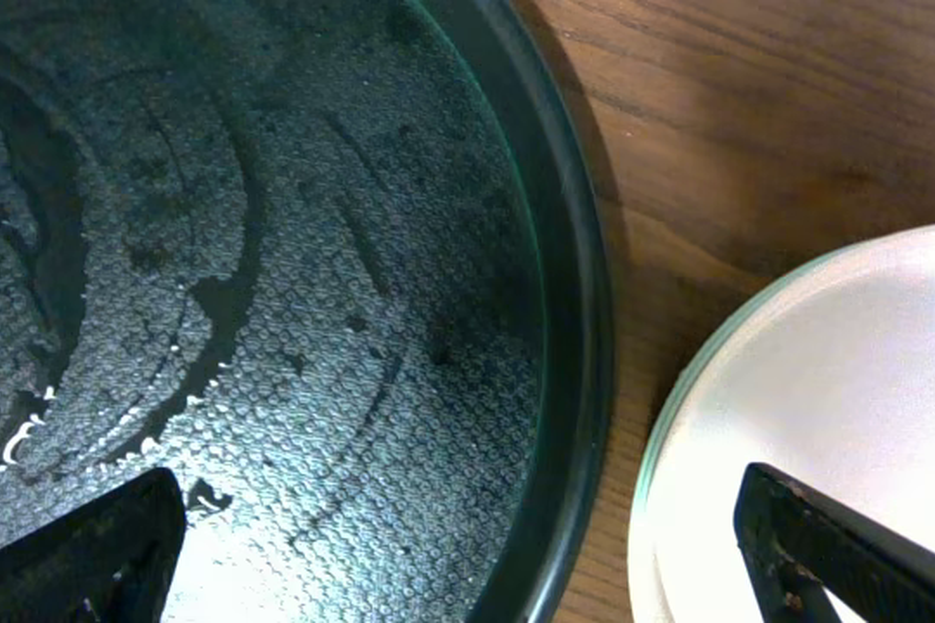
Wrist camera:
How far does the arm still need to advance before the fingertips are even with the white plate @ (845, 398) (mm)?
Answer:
about 78 mm
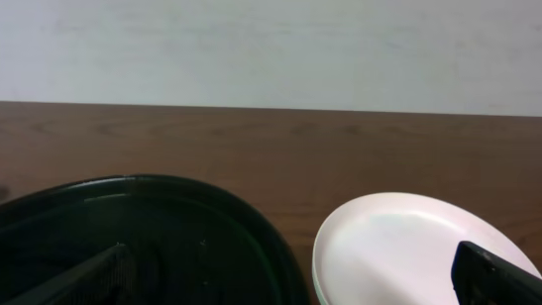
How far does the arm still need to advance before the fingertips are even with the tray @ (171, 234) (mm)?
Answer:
about 192 mm
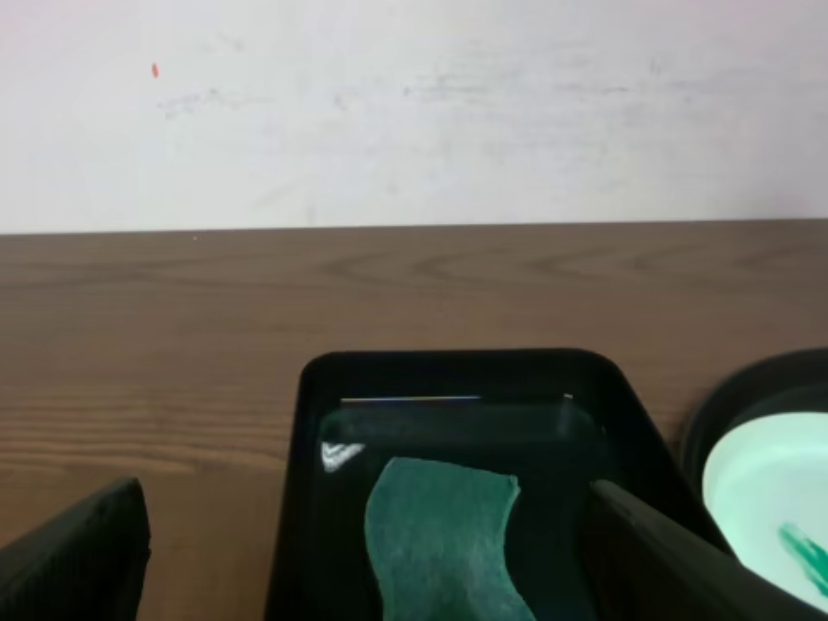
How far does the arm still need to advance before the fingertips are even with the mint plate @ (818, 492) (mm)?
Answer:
about 146 mm
